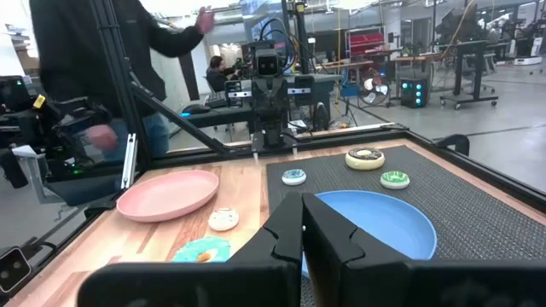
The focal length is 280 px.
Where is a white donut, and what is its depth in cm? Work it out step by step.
Pixel: (223, 220)
Endpoints: (208, 219), (238, 219)
Size in pixels = 238 - 208 = 30 px
Actual size ~ 4.9 cm
Distance = focal length * actual size / size in pixels = 280 * 4.9 / 30 = 45.7 cm
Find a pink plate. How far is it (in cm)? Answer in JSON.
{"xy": [167, 196], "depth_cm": 57.2}
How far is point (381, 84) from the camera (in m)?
3.812
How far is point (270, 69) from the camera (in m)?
0.577
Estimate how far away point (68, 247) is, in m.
0.449
